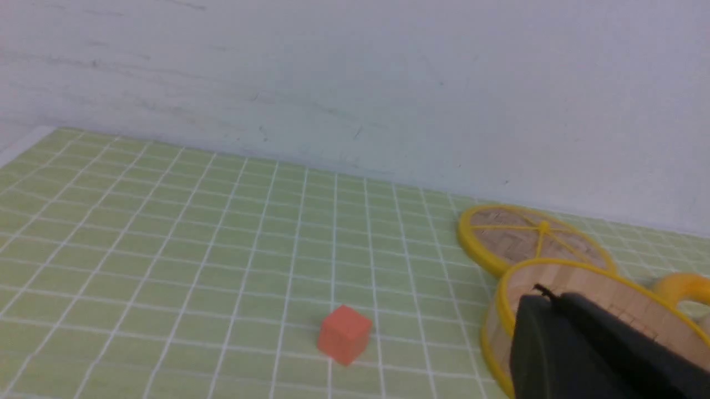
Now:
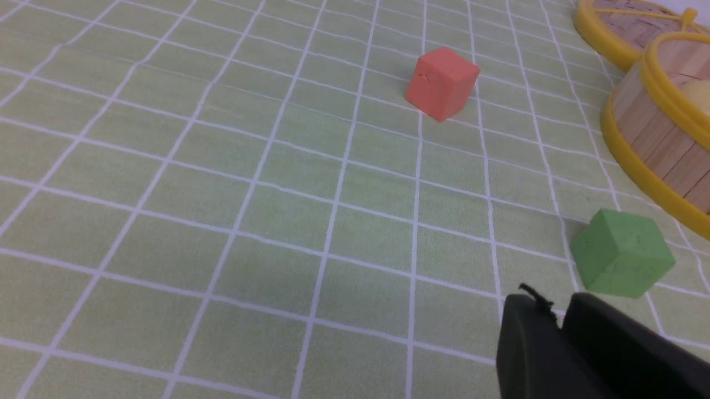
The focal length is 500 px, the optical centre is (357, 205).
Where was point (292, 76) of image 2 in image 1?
[221, 346]
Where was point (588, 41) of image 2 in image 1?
[469, 255]
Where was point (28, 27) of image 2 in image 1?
[1, 342]
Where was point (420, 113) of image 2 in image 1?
[330, 360]
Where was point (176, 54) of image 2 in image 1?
[125, 345]
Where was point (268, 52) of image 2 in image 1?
[202, 325]
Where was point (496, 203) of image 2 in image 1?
out of view
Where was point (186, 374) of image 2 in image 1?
out of view
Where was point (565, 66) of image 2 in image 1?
[450, 285]
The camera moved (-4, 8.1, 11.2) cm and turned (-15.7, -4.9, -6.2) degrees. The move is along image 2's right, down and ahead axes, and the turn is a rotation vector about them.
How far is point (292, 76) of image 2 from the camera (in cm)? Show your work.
In image 1: (221, 346)
Lens distortion: small
Corrected for the turn = (221, 346) rotated by (15.7, 4.9, 6.2) degrees = (264, 192)
Shift in y = 192 − 76 = 116 px
Pixels from centre = 192 − 205 = -13 px
Depth = (focal length × move down − pixels from centre × move ahead) / shift = (500 × 8.1 − (-13) × 11.2) / 116 = (4050 − (-145.6)) / 116 = 4195.6 / 116 = 36.2 cm
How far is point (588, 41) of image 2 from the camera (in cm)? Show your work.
In image 1: (469, 255)
Lens distortion: small
Corrected for the turn = (469, 255) rotated by (15.7, 4.9, 6.2) degrees = (517, 131)
Shift in y = 131 − 41 = 90 px
Pixels from centre = 131 − 205 = -74 px
Depth = (focal length × move down − pixels from centre × move ahead) / shift = (500 × 8.1 − (-74) × 11.2) / 90 = (4050 − (-828.8)) / 90 = 4878.8 / 90 = 54.2 cm
